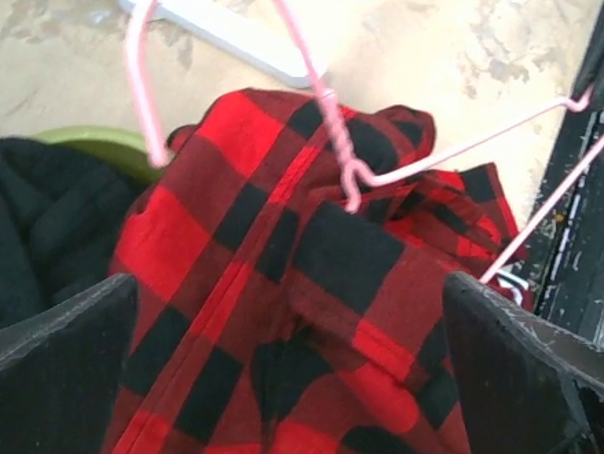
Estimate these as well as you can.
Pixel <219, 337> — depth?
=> 0.246 meters
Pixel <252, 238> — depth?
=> 0.265 meters
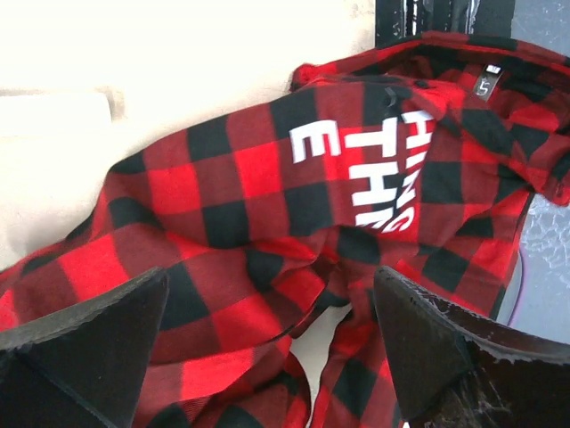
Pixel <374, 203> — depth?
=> 0.273 meters
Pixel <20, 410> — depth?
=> 0.066 meters
